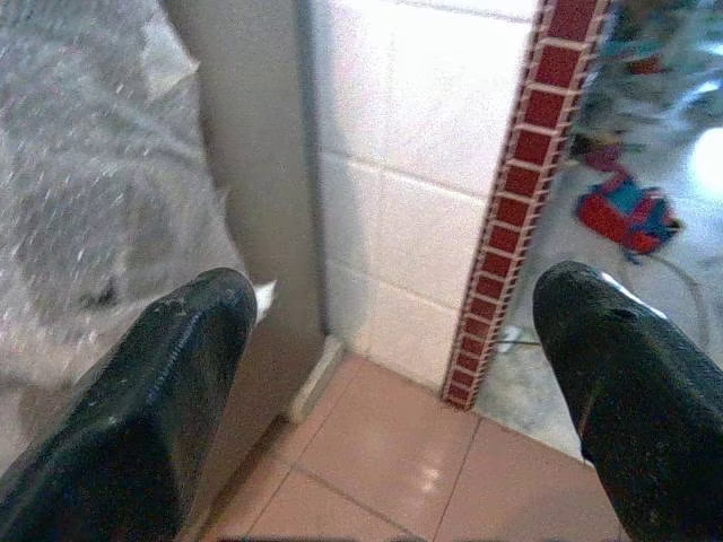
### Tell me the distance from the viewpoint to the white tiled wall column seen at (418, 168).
~66.6 centimeters

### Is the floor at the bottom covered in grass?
No, the floor at the bottom is tiled.

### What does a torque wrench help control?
How tightly a fastener is turned

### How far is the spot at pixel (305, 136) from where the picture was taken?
~65.8 centimeters

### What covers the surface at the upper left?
It is a translucent, crinkled plastic wrap.

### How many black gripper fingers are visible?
Two black gripper fingers are visible.

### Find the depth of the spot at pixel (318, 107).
~69.1 centimeters

